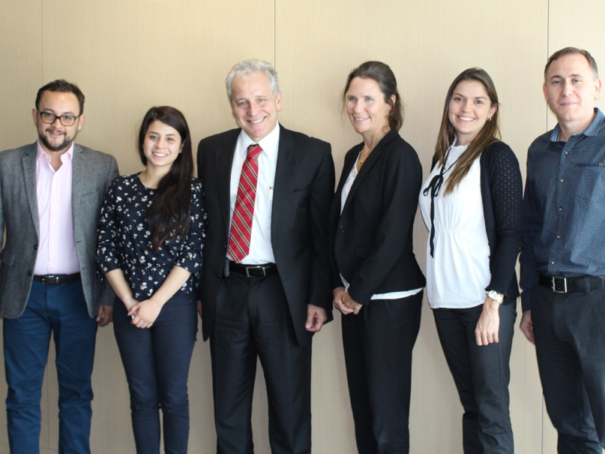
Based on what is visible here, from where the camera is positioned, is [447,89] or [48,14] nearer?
[447,89]

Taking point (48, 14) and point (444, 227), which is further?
point (48, 14)

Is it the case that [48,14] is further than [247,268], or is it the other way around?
[48,14]

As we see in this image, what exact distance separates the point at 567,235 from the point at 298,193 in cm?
109

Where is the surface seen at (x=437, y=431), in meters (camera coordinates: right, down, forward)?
(0.69, 1.04, 2.78)

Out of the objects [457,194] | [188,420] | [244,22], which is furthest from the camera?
[244,22]

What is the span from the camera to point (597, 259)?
1.87 meters

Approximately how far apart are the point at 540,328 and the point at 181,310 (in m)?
1.45

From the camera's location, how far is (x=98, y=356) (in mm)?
3270

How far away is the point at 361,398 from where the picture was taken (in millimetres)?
2388

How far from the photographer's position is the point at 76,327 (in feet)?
8.63

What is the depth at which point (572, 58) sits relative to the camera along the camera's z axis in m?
1.96

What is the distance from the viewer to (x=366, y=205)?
222 cm

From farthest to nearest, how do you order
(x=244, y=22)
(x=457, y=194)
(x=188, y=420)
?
(x=244, y=22) → (x=188, y=420) → (x=457, y=194)

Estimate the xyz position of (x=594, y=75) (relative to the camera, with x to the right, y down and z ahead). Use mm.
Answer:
(1061, -551, 1960)

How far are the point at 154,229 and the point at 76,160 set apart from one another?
64 cm

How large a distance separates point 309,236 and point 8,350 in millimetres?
1504

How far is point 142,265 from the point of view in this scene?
2.34 metres

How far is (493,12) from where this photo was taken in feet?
8.51

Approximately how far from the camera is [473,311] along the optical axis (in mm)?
2039

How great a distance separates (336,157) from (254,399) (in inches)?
54.6

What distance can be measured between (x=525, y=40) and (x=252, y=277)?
1679 mm

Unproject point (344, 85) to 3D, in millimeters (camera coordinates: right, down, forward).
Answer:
(217, -727, 2844)
